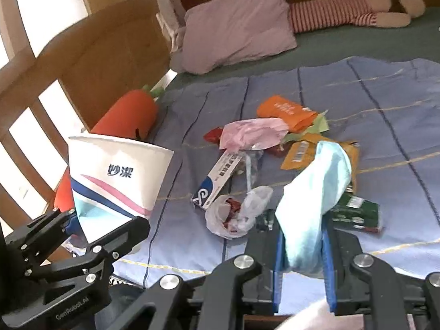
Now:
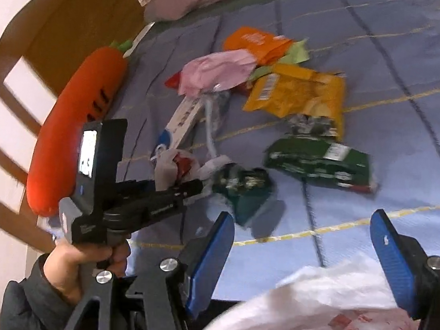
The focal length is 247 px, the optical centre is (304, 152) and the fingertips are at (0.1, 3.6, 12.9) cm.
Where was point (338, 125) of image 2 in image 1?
[353, 183]
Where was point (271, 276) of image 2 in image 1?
[305, 297]
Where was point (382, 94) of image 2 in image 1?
[388, 159]
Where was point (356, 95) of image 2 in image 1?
[367, 160]
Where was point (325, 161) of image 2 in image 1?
[345, 209]
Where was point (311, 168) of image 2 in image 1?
[334, 214]
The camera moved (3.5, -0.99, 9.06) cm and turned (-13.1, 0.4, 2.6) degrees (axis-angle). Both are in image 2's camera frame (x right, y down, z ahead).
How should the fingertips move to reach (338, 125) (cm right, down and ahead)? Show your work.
Match in image 1: (353, 183)
Lens distortion: too large to triangulate
Depth ≈ 28.3 cm
Right of the camera = (x - centre x) · depth / focal length = (338 - 304) · 28.3 / 247 = 3.9 cm
Down from the camera = (y - centre y) · depth / focal length = (125 - 152) · 28.3 / 247 = -3.1 cm
From the fingertips = (right, down, depth) - fingertips = (3.9, -3.1, 28.3) - (0.1, 3.6, 12.9) = (3.8, -6.7, 15.4) cm
If I closed now, would that point be between the fingertips? no
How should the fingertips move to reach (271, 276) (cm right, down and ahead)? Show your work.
Match in image 1: (305, 297)
Lens distortion: too large to triangulate
Depth ≈ 22.9 cm
Right of the camera ≈ -3.5 cm
Down from the camera ≈ 12.7 cm
From the fingertips = (right, down, depth) - fingertips = (-3.5, 12.7, 22.9) - (0.1, 3.6, 12.9) = (-3.6, 9.1, 10.0) cm
If I closed now, would that point be between the fingertips? no
